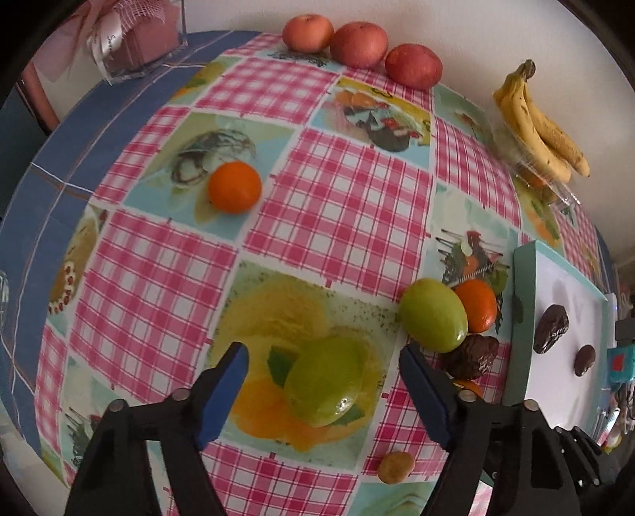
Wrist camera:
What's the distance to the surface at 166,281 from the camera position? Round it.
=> 13 centimeters.
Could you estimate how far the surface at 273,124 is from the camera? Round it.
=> 18 centimeters.
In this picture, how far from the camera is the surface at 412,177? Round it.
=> 18 centimeters.
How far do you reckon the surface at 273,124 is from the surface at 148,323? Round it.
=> 18 centimeters.
